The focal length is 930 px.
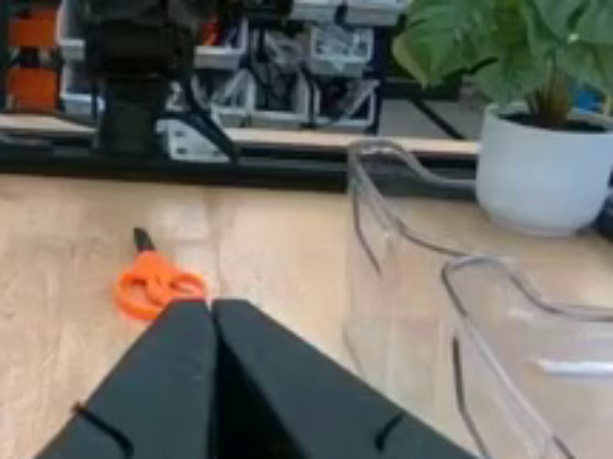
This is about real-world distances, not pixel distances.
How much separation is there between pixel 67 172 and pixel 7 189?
59mm

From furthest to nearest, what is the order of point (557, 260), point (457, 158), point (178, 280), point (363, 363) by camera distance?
1. point (457, 158)
2. point (557, 260)
3. point (178, 280)
4. point (363, 363)

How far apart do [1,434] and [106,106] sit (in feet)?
1.285

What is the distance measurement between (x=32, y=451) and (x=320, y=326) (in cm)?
20.5

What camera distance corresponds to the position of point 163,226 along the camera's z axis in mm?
669

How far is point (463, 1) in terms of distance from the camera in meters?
0.674

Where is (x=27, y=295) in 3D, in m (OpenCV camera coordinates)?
(-0.168, 0.040, 0.537)

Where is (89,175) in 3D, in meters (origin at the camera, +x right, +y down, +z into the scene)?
(-0.180, -0.044, 0.746)

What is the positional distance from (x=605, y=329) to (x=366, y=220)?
4.98 inches

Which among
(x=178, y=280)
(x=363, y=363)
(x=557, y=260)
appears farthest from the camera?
(x=557, y=260)

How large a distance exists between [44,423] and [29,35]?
247.8 centimetres

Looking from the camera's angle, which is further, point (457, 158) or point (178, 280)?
point (457, 158)

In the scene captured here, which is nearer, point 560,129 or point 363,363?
point 363,363

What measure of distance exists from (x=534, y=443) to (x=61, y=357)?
0.879ft

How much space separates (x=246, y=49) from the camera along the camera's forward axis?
7.797 ft

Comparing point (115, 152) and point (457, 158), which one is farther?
point (457, 158)

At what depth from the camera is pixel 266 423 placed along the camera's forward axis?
0.079m

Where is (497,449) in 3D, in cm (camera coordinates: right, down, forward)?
(6.1, 7.2, 32.8)

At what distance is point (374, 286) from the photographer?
47.5 centimetres

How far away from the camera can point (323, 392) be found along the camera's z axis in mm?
81

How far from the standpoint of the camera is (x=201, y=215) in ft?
2.287

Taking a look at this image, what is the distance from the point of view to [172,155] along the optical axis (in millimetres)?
763

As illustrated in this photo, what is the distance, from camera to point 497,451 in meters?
0.328
